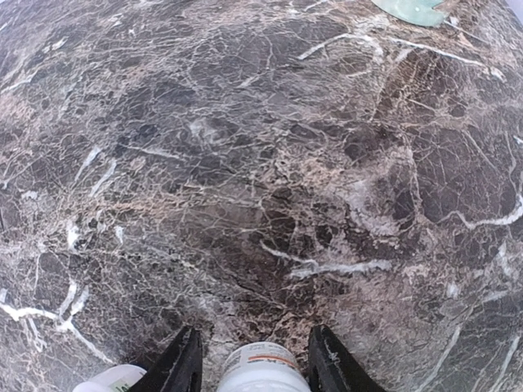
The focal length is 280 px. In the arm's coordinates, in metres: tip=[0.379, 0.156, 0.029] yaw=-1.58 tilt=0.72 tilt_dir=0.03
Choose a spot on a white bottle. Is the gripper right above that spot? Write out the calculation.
White bottle: at (262, 367)
Spot straight below the gripper: (256, 329)
Offset right in the picture: about 0.003 m
Offset up in the picture: about -0.006 m
Picture right, in the arm's axes = (cos(yaw), sin(yaw)) = (cos(-1.58), sin(-1.58)) = (-0.009, -1.000)
Picture up, in the arm's axes = (-sin(yaw), cos(yaw)) = (1.000, -0.009)
Move = offset right * picture right + offset up * picture up = 0.003 * (-0.009, -1.000) + (-0.006) * (1.000, -0.009) = (-0.006, -0.003) m
Goal = tip + move = (0.379, 0.156) + (-0.006, -0.003) = (0.373, 0.153) m
Distance to move = sqrt((-0.006)^2 + (-0.003)^2) = 0.007 m
Lined up (within 0.02 m)? 0.007 < 0.02, so yes
